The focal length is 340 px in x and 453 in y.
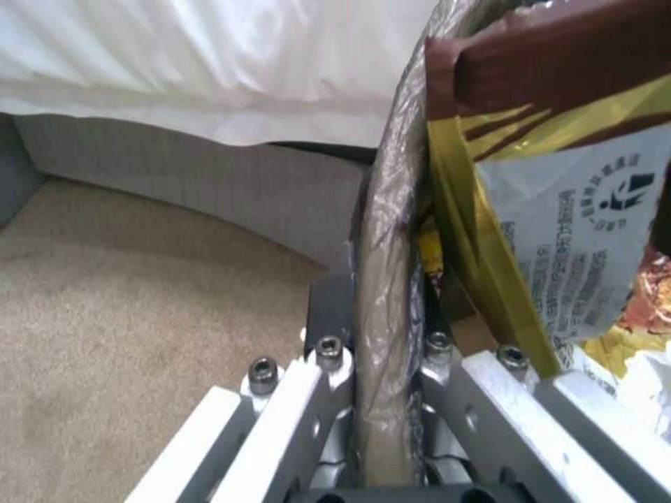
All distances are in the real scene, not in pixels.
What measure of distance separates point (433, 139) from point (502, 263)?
4.1 cm

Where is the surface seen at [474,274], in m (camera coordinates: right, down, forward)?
(0.053, 0.006, 0.129)

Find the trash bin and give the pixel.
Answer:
(384, 280)

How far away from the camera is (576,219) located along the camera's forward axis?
11.4cm

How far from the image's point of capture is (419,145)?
11.8 centimetres

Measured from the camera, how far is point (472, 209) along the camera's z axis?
0.377 feet

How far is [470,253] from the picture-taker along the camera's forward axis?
0.413 ft

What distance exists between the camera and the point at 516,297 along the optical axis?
0.123 metres

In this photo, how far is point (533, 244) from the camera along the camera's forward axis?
4.77 inches

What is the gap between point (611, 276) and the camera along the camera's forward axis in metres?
0.125

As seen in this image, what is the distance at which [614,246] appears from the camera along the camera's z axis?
0.389ft

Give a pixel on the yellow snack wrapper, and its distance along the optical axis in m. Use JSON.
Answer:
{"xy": [587, 244], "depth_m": 0.119}

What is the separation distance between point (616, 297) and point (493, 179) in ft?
0.223

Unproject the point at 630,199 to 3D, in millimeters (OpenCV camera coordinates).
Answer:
(96, -13, 110)
